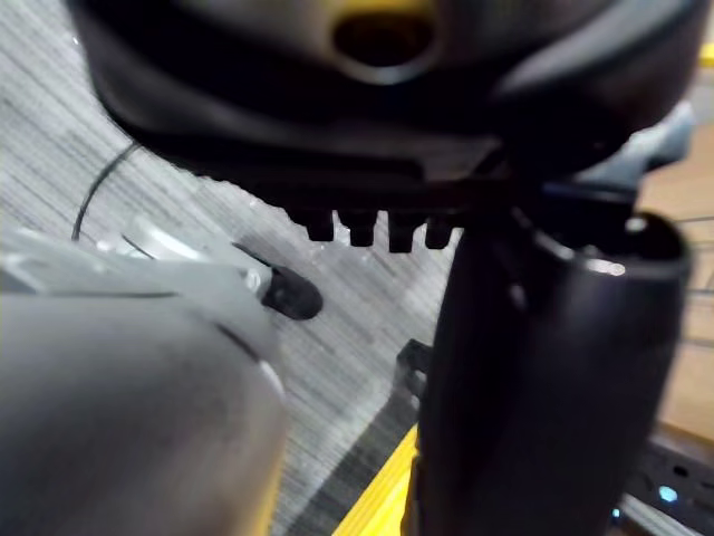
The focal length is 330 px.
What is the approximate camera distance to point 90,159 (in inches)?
19.48

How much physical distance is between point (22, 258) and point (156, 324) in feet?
0.106

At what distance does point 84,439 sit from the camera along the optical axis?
0.202 ft

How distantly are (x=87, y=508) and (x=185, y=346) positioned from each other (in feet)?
0.146

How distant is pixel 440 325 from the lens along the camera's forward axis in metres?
0.072

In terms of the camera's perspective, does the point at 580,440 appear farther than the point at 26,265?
No

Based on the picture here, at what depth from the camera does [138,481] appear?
7.0 cm

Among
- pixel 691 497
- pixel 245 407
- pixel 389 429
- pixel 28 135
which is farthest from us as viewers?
pixel 389 429

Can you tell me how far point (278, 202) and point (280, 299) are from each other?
20.31 inches

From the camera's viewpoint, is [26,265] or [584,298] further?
[26,265]

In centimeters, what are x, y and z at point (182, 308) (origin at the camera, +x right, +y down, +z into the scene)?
(-6.0, 0.6, 10.7)

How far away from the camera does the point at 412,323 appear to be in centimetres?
69.1

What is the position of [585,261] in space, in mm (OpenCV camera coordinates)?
(29, -4, 45)

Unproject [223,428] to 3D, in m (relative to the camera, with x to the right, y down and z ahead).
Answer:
(-0.044, 0.041, 0.100)

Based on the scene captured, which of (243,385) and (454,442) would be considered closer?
(454,442)

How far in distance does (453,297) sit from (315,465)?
2.229ft

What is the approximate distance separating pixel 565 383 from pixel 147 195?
24.43 inches

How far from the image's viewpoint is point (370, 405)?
676 millimetres

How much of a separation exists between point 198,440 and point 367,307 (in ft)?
1.854

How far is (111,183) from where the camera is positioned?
49.8cm

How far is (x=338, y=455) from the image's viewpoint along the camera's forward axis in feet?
2.168

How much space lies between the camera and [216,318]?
0.121 meters

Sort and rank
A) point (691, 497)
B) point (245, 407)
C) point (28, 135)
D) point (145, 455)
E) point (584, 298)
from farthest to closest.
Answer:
point (28, 135) → point (691, 497) → point (245, 407) → point (145, 455) → point (584, 298)
